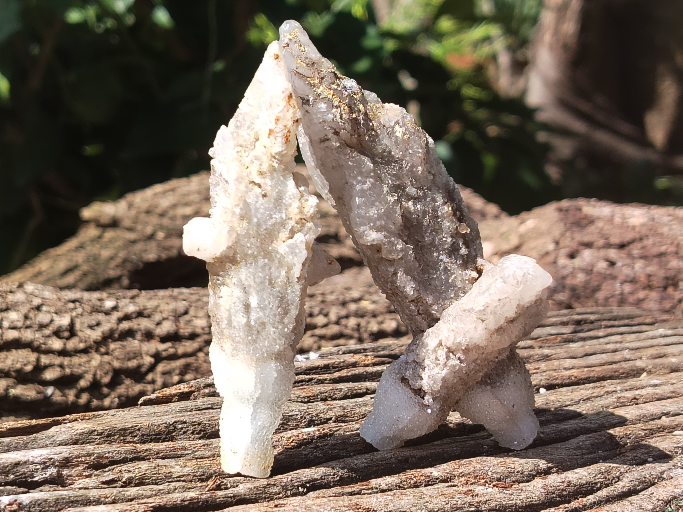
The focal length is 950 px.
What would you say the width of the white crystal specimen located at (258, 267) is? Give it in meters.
0.024 m
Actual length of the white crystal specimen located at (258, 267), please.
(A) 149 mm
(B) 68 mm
B
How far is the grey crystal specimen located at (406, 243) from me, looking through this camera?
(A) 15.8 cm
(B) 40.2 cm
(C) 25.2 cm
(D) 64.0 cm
A
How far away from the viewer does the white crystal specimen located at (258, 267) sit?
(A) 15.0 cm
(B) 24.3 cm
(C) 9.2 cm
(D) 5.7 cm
A
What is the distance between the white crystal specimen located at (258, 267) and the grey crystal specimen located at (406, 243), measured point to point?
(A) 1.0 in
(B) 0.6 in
A
